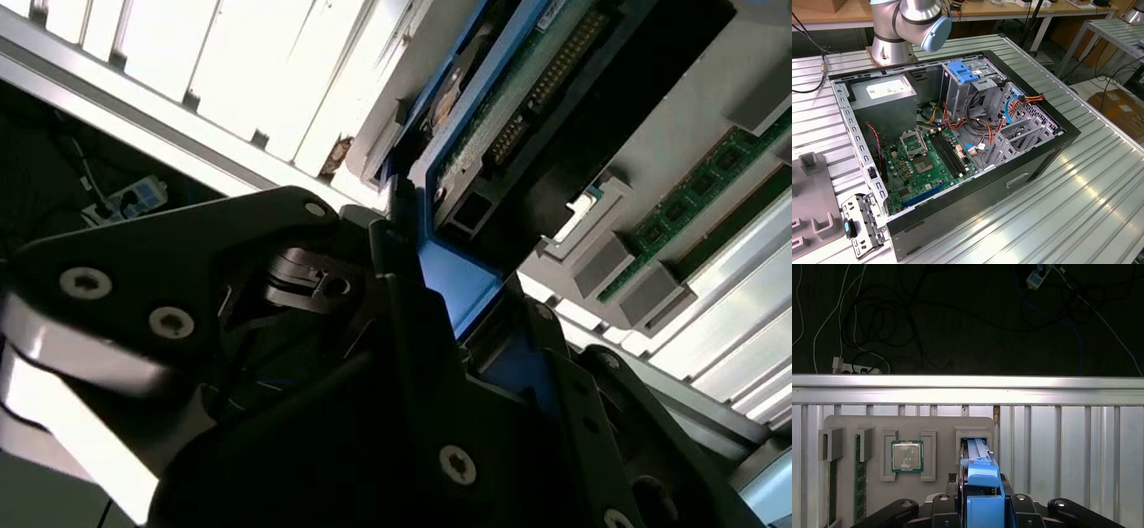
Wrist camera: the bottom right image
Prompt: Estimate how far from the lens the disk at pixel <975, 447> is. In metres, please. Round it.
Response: It's roughly 0.19 m from the lens.

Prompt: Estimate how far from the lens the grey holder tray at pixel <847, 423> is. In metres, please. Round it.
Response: It's roughly 0.26 m from the lens.

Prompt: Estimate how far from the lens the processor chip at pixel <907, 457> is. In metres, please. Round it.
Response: It's roughly 0.25 m from the lens.

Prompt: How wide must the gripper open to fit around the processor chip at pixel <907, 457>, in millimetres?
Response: Best guess: 37 mm.

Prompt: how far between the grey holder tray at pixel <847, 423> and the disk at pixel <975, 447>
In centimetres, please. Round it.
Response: Straight line: 17 cm.

